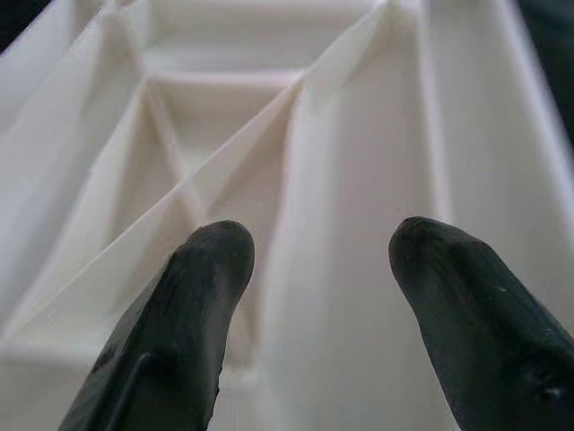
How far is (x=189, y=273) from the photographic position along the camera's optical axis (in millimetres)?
68

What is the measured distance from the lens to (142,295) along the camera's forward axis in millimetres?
66

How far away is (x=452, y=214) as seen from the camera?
122 millimetres

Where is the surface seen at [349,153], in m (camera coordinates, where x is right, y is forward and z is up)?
(0.024, 0.144, 0.024)

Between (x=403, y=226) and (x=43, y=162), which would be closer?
(x=403, y=226)

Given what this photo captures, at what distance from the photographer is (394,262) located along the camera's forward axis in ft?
0.325

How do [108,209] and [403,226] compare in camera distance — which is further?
[108,209]

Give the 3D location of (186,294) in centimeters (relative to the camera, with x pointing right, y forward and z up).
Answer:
(-1.8, 6.4, -1.4)

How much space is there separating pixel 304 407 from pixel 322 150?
0.092 meters

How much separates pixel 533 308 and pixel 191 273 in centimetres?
5.9

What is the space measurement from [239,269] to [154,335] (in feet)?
0.113

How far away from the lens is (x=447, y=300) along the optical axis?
77mm

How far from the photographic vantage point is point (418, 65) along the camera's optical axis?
169 millimetres

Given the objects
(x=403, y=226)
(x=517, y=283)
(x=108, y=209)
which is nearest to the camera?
(x=517, y=283)

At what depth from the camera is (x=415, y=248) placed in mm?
85

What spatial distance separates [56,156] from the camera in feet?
0.487

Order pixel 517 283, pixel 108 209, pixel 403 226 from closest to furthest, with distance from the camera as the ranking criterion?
pixel 517 283 → pixel 403 226 → pixel 108 209

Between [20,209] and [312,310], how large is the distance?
0.111m

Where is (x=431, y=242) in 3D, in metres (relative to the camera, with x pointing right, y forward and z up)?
(0.031, 0.079, -0.006)

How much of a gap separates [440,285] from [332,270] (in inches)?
1.81

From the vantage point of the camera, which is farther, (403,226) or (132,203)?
(132,203)

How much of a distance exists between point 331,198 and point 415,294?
53 millimetres

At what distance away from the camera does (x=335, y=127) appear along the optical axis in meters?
0.153
